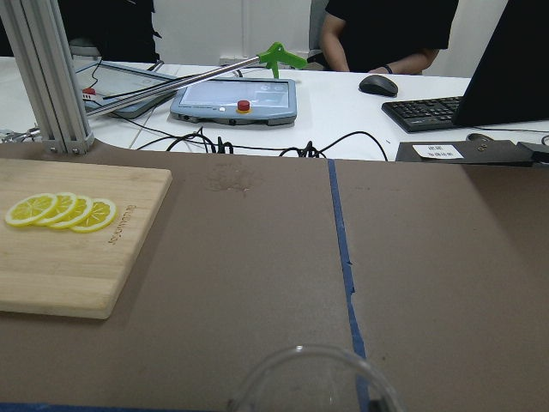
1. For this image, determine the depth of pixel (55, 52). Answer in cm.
50.6 centimetres
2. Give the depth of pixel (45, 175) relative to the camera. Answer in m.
0.530 metres
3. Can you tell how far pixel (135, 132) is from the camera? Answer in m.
0.880 metres
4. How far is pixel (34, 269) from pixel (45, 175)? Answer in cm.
17.6 centimetres
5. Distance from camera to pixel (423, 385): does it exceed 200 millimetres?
Yes
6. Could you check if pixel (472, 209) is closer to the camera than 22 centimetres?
No
